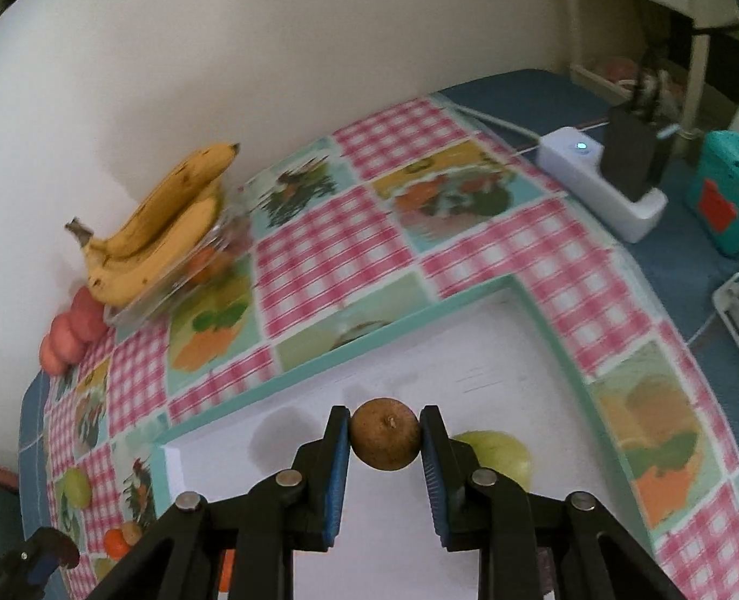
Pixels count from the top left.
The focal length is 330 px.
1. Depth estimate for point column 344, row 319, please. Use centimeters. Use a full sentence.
Point column 344, row 319 is at a depth of 22.4 cm.
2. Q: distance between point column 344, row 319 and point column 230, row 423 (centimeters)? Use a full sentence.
The estimated distance from point column 230, row 423 to point column 344, row 319 is 11.4 cm.
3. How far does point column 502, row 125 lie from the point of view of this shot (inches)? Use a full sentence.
From where the picture was taken, point column 502, row 125 is about 11.2 in away.
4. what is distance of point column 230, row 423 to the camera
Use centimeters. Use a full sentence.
In camera coordinates, point column 230, row 423 has a depth of 21.4 cm.
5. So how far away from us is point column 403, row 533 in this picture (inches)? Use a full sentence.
From where the picture was taken, point column 403, row 533 is about 5.8 in away.
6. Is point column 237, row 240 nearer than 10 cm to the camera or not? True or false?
false
